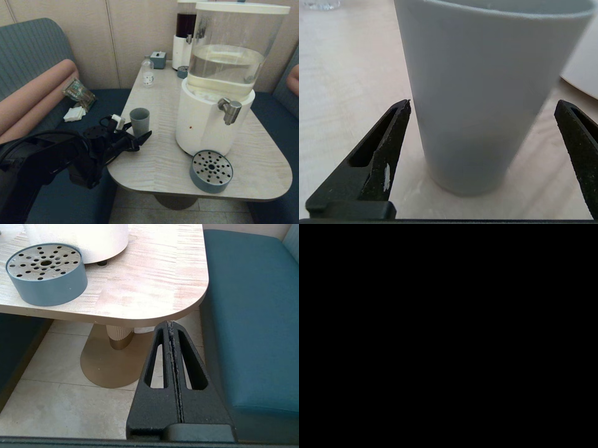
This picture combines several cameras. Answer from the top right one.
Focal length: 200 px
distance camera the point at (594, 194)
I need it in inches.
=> 3.1 in
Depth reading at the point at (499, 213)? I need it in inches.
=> 5.0 in
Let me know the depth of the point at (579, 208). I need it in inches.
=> 5.1 in
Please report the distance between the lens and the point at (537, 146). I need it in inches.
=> 6.7 in
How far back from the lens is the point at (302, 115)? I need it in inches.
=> 7.8 in
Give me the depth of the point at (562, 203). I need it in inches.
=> 5.2 in
